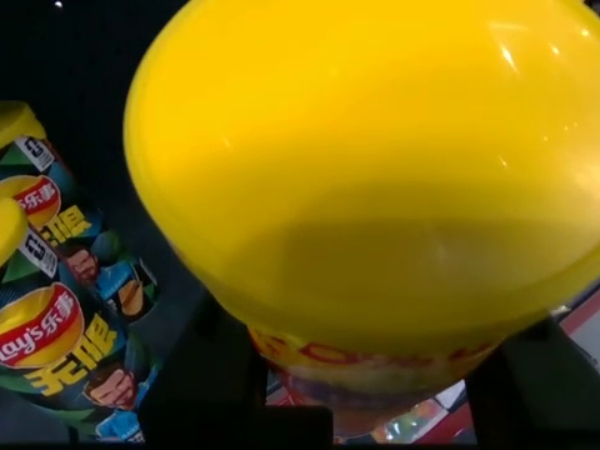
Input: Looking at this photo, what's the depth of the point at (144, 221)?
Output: Depth: 51.2 cm.
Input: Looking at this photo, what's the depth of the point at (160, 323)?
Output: Depth: 39.7 cm.
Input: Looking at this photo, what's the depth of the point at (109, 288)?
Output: Depth: 37.1 cm.
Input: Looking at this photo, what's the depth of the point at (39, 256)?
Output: Depth: 20.6 cm.
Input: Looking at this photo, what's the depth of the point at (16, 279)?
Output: Depth: 19.3 cm.
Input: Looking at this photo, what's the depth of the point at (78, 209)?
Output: Depth: 33.0 cm.
